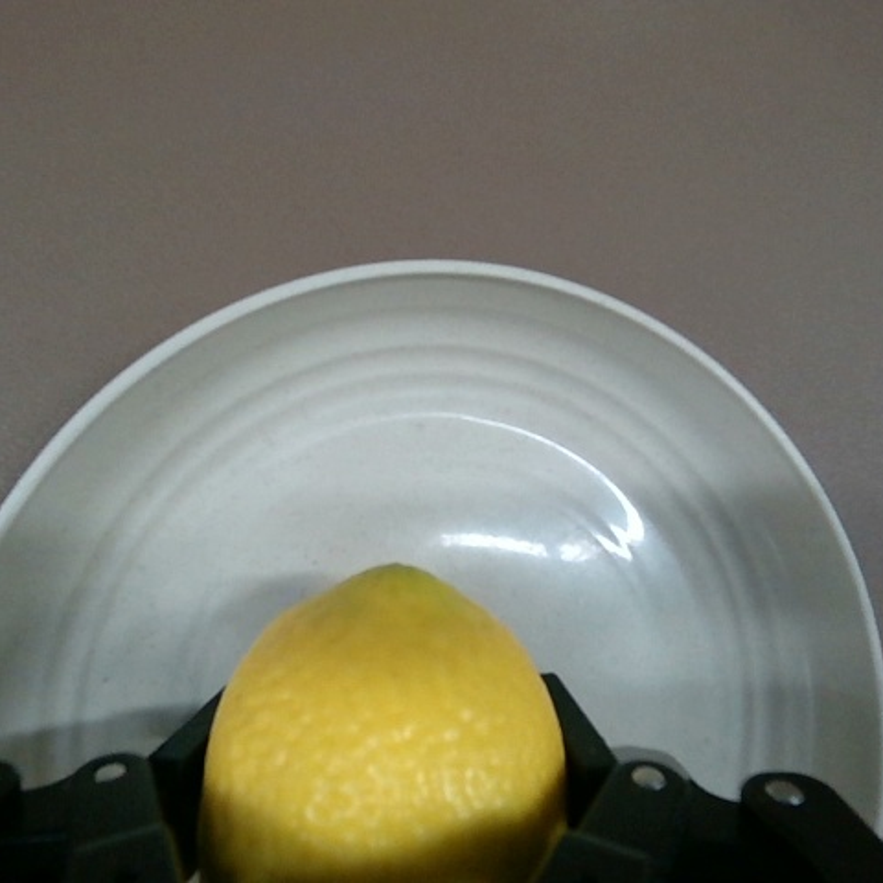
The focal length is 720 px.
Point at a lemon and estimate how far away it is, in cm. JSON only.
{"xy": [385, 745], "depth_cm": 9.8}
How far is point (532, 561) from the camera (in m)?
0.169
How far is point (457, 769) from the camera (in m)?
0.099
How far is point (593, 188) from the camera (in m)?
0.191
